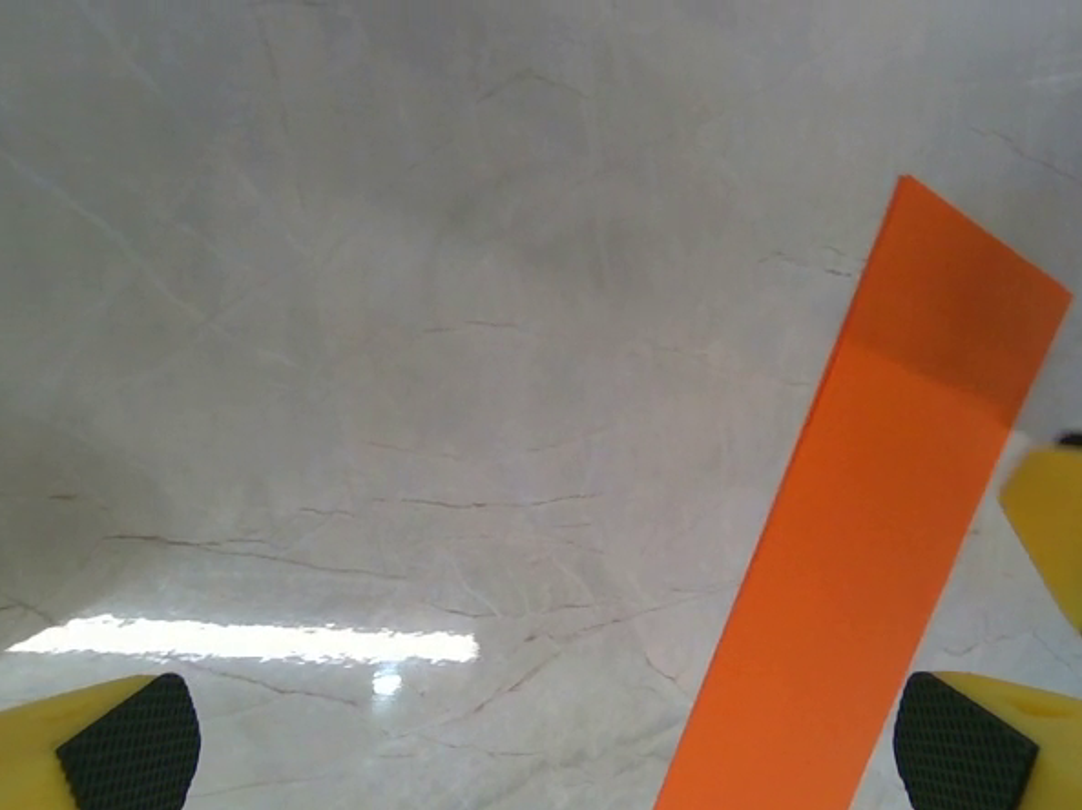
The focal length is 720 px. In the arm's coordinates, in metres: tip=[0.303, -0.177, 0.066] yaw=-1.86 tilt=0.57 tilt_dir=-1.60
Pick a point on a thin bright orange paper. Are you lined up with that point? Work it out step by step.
Thin bright orange paper: pixel (951, 327)
Spot straight below the gripper: (400, 561)
Error right in the image ≈ 0.160 m
Error up in the image ≈ 0.029 m
Image right, in the arm's axes = (cos(yaw), sin(yaw)) = (cos(-1.86), sin(-1.86)) = (-0.285, -0.958)
Image up, in the arm's axes = (-sin(yaw), cos(yaw)) = (0.958, -0.285)
Move = error right · image right + error up · image up = 0.160 · (-0.285, -0.958) + 0.029 · (0.958, -0.285) = (-0.018, -0.162) m
New position = tip + move = (0.303, -0.177) + (-0.018, -0.162) = (0.285, -0.339) m
Distance to move = √((-0.018)² + (-0.162)²) = 0.163 m
Lined up (within 0.02 m)? 0.163 ≥ 0.02, so no
